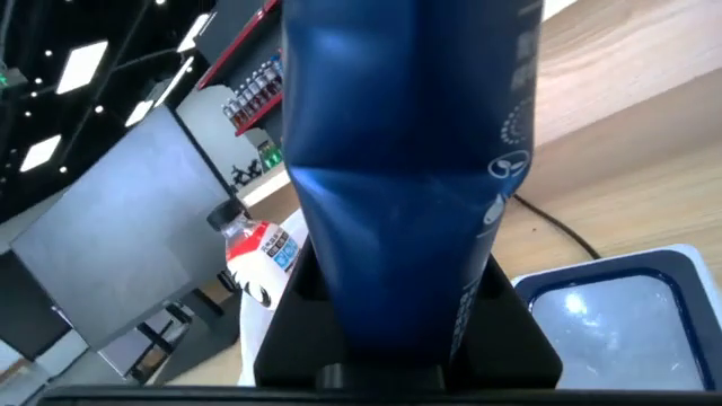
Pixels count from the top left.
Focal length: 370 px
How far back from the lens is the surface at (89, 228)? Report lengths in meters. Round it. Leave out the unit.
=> 0.68
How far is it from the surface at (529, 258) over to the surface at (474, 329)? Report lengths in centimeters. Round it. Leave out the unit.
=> 32
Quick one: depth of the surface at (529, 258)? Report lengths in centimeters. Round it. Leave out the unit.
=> 36
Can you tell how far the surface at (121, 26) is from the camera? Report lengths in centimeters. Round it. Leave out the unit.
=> 356
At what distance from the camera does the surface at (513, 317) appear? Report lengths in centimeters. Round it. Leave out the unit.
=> 8
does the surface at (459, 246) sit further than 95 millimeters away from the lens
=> No
